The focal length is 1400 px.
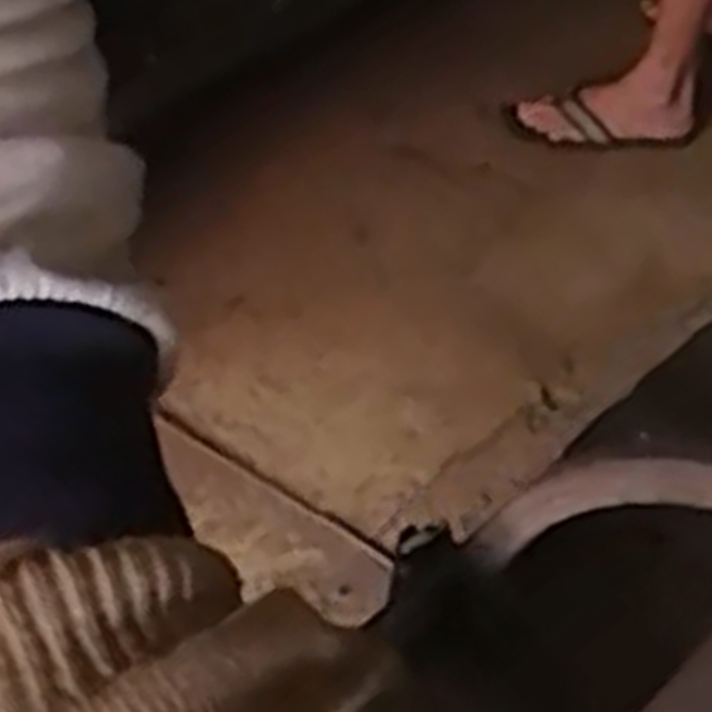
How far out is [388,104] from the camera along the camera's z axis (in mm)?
1987

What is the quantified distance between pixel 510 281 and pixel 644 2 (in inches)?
17.86

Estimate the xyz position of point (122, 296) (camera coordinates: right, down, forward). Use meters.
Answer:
(-0.046, -0.012, 0.288)

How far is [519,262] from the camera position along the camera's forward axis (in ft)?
5.744

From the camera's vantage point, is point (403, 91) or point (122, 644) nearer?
point (122, 644)

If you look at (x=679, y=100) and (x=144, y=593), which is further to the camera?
(x=679, y=100)

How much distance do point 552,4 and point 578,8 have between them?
0.038m

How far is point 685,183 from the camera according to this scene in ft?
5.920

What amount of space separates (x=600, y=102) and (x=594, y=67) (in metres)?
0.061

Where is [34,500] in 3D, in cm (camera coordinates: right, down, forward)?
(-6.0, 2.7, 26.9)

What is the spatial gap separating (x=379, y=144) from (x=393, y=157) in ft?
0.116

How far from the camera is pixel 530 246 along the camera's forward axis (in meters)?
1.759

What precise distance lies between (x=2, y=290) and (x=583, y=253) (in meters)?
1.508

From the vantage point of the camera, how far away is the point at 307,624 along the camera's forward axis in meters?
0.270

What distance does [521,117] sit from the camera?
1876mm

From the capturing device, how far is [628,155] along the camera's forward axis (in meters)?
1.824

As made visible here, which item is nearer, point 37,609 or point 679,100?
point 37,609

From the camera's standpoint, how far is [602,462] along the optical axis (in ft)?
0.921

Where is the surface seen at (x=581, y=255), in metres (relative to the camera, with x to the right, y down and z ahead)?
(0.282, -0.126, 1.739)

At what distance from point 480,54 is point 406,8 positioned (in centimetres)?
12.6

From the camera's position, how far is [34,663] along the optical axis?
25.1 cm
